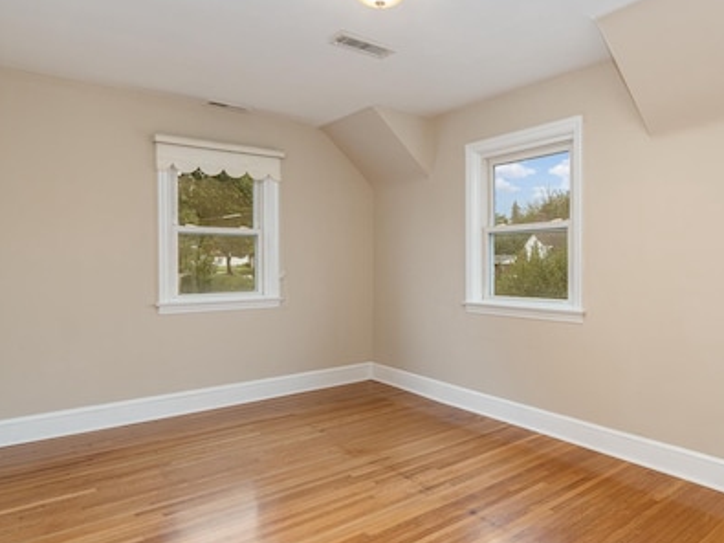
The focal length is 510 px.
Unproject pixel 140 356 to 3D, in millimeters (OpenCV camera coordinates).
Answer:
(-1641, 646, 4081)

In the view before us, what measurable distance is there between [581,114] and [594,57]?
35 centimetres

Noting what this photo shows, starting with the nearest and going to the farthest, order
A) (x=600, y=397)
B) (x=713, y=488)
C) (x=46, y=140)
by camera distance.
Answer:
(x=713, y=488) → (x=600, y=397) → (x=46, y=140)

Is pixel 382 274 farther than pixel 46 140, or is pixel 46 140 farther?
pixel 382 274

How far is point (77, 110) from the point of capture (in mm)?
3843

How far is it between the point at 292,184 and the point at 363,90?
1.24m

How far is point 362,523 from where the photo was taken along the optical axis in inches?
94.1

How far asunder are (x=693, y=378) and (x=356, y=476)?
77.9 inches

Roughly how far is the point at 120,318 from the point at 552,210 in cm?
328

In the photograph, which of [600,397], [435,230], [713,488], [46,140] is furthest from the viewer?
[435,230]

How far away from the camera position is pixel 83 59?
3.44 m

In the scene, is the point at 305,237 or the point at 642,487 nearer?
the point at 642,487

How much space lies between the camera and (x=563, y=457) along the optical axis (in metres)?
3.04

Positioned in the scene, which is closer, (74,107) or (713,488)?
(713,488)

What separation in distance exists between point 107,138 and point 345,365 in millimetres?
2764

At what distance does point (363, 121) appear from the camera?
4380 mm

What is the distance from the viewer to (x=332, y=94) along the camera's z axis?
391 centimetres

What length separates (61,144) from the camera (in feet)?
12.5

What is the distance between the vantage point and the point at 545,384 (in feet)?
11.4

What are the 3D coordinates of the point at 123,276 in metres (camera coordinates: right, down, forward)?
(-1.73, 0.04, 4.02)

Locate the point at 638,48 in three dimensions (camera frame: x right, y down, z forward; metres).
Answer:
(1.45, -1.16, 2.50)

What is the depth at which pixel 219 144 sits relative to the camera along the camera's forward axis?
431 cm

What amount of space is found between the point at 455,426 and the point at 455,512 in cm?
129
